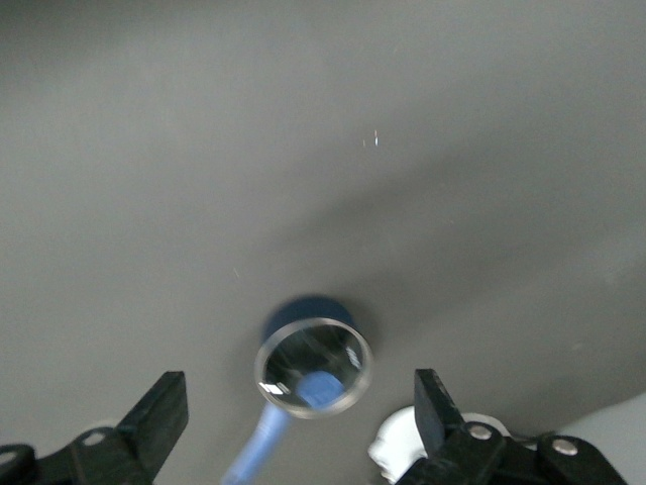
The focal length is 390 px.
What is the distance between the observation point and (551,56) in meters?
0.561

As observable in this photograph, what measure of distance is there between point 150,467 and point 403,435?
0.682m

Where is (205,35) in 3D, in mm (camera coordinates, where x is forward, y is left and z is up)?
(482, 150, 262)

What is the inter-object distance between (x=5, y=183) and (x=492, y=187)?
69.0 cm

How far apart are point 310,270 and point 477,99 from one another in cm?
35.5

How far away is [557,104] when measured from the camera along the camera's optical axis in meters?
0.589

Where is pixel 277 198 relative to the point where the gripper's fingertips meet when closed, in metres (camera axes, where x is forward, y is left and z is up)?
(0.405, 0.061, 0.132)

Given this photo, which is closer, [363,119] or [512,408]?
[363,119]

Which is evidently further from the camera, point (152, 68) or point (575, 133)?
point (575, 133)

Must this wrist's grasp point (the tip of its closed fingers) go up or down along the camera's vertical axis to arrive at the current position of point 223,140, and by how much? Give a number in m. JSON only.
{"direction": "up", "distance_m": 0.206}

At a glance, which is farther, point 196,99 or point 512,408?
point 512,408

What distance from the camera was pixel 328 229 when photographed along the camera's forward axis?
0.600 m

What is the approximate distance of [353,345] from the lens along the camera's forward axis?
1.935 ft

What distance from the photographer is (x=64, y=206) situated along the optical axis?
525mm

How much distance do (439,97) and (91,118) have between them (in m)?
0.468

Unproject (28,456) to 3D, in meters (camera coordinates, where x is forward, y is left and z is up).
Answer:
(0.098, 0.075, -0.052)

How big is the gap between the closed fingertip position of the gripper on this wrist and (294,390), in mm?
454

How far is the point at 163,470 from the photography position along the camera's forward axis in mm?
712

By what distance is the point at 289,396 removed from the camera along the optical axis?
0.591 meters

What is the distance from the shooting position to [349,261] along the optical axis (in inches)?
24.59

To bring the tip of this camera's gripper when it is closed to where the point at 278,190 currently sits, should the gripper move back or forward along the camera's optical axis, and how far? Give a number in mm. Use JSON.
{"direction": "forward", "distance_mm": 401}

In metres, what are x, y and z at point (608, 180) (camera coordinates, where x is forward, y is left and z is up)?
(0.650, -0.472, 0.111)

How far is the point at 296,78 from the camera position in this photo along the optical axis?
0.516 metres

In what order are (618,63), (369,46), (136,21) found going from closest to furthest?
(136,21)
(369,46)
(618,63)

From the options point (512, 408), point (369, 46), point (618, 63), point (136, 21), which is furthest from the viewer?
point (512, 408)

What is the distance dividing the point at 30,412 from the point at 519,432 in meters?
0.925

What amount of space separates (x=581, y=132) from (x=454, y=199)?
0.744 ft
